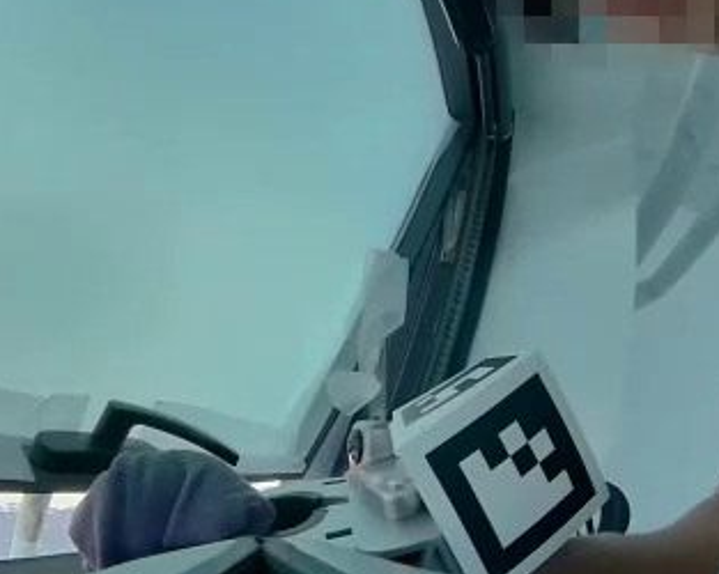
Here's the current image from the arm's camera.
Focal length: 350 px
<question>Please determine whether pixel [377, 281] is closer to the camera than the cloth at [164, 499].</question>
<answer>Nope.</answer>
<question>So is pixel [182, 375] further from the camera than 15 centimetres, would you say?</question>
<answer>Yep.</answer>
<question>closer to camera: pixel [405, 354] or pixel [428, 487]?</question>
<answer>Of pixel [405, 354] and pixel [428, 487], the camera is closer to pixel [428, 487].</answer>
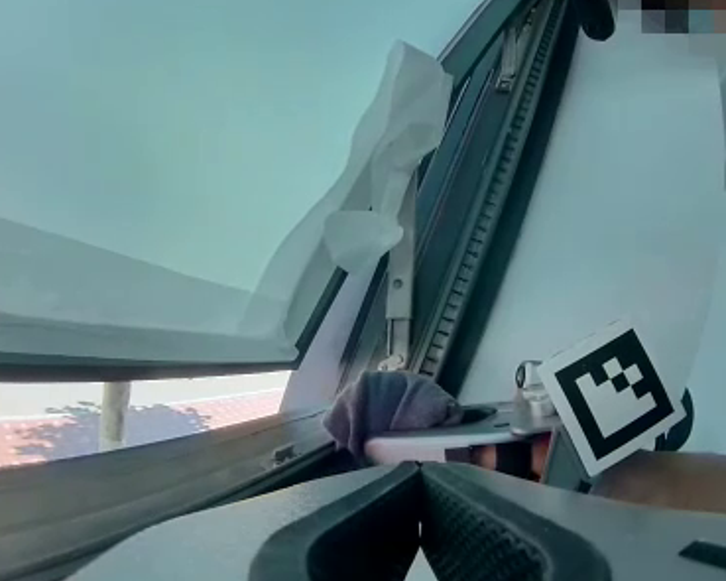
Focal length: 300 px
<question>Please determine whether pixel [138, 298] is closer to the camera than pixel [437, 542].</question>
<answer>Nope.</answer>
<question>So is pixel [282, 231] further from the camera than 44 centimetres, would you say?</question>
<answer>Nope.</answer>
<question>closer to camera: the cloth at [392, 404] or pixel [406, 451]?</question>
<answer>Of the cloth at [392, 404] and pixel [406, 451], the camera is closer to pixel [406, 451].</answer>
